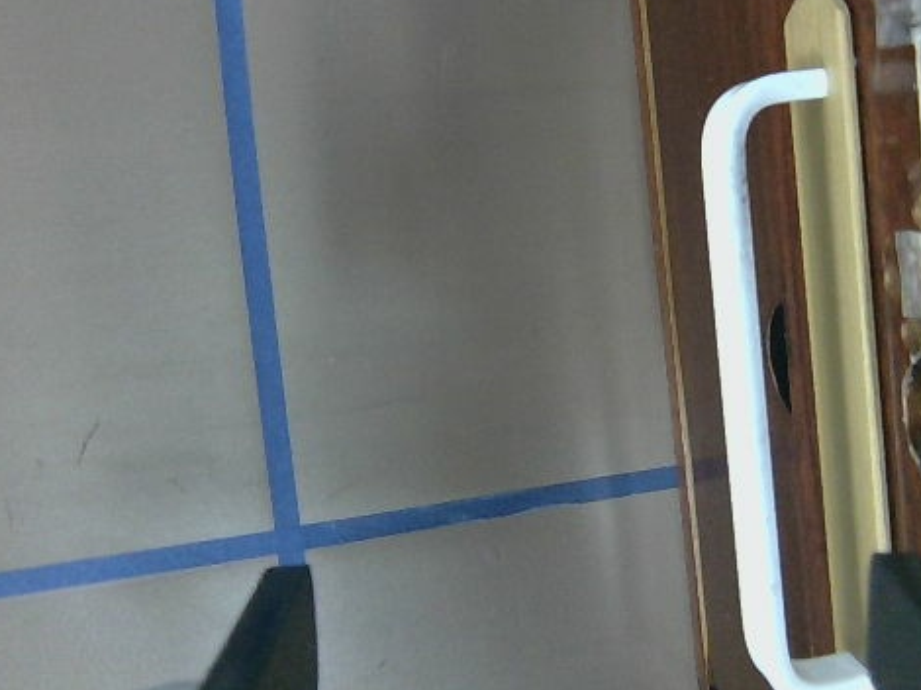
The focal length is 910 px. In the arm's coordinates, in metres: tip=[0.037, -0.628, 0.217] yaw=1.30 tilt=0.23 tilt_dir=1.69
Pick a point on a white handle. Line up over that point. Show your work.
White handle: at (833, 681)
Where the gripper would land: (435, 382)
Error right in the image ~ 0.087 m
Error up in the image ~ -0.060 m
Image right, in the arm's axes = (cos(yaw), sin(yaw)) = (cos(1.30), sin(1.30)) = (0.267, 0.964)
Image up, in the arm's axes = (-sin(yaw), cos(yaw)) = (-0.964, 0.267)
Move = error right * image right + error up * image up = 0.087 * (0.267, 0.964) + (-0.060) * (-0.964, 0.267) = (0.081, 0.068) m
Target = tip + move = (0.037, -0.628) + (0.081, 0.068) = (0.118, -0.560) m
Distance to move = sqrt(0.081**2 + 0.068**2) = 0.106 m
Lined up before the move (within 0.02 m)? 0.106 >= 0.02, so no
